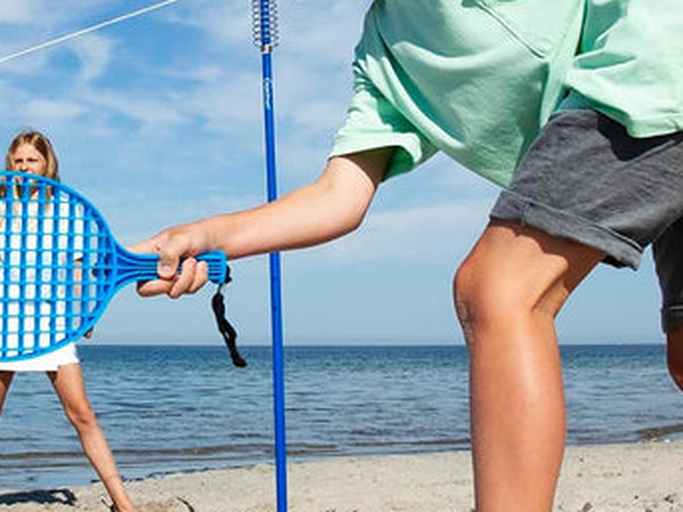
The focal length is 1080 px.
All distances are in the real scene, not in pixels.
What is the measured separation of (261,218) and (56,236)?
454mm

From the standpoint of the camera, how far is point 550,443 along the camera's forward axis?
184 centimetres

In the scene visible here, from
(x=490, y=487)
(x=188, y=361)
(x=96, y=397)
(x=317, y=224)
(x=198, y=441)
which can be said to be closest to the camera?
(x=490, y=487)

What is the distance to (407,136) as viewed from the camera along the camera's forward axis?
2334 millimetres

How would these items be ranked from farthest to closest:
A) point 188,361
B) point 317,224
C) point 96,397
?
point 188,361, point 96,397, point 317,224

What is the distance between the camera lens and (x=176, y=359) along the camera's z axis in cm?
5535

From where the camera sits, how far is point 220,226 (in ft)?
7.34

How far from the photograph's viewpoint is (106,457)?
5.15 meters

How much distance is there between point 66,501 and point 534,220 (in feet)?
15.5

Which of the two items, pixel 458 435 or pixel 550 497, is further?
pixel 458 435

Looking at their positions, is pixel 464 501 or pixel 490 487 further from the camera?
pixel 464 501

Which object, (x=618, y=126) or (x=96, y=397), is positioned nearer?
(x=618, y=126)

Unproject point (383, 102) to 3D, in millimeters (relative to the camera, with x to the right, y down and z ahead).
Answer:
(91, -342, 2394)

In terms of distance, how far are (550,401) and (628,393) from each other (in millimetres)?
18761

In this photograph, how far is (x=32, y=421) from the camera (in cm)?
1142

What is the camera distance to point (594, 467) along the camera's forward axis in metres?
6.30

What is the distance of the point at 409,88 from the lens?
2.32 m

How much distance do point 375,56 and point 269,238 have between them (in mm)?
477

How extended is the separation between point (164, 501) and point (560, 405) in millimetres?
4388

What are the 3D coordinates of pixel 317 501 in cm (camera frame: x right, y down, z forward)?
(-13, 123, 547)

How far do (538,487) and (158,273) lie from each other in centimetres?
85

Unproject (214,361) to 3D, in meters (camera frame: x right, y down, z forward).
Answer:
(-5.81, 4.77, 48.73)

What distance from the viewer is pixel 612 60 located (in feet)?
6.19
